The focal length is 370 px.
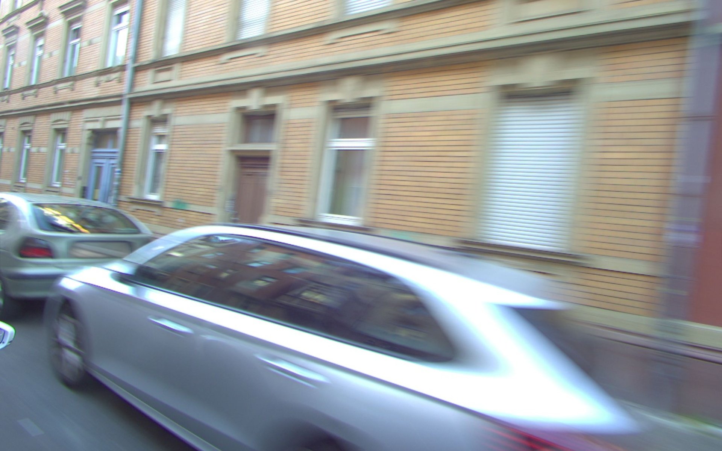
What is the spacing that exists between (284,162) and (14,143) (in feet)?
48.3

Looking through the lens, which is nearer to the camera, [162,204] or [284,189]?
[284,189]

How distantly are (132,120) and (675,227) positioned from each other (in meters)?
11.9

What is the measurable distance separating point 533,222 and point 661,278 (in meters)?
1.49

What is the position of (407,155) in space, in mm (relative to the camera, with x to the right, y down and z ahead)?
(711, -1209, 5841)

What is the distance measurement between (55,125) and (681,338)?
17.2 m

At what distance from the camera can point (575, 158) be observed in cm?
471

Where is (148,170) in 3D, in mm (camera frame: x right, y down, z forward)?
(-5786, -1710, 10037)

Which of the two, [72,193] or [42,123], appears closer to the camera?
[72,193]

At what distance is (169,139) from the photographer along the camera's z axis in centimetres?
917

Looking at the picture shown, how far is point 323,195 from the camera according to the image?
22.6 feet

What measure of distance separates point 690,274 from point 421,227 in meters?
3.15

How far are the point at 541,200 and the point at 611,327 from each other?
170 centimetres

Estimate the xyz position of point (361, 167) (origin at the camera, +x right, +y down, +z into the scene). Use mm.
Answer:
(-22, -1250, 7030)

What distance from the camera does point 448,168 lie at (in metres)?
5.48

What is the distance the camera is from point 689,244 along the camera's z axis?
4.01 meters

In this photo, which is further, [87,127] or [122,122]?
[87,127]

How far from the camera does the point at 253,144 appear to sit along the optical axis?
8.29m

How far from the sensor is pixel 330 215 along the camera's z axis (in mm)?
7284

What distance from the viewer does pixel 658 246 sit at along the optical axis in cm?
416

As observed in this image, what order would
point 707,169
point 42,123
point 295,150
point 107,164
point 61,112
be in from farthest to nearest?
point 42,123
point 61,112
point 107,164
point 295,150
point 707,169

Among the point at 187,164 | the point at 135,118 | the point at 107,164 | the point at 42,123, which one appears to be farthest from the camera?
the point at 42,123

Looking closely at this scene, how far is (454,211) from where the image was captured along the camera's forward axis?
5417mm
